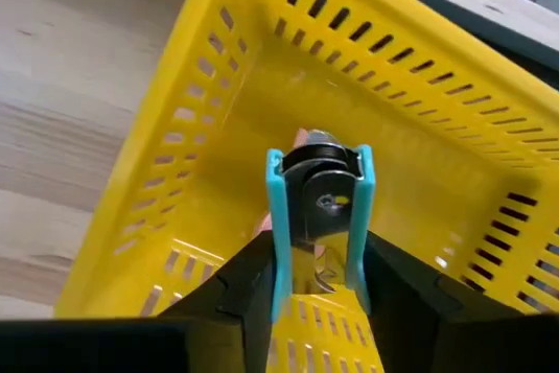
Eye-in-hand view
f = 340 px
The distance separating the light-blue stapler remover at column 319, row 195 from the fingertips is 3.0 centimetres.
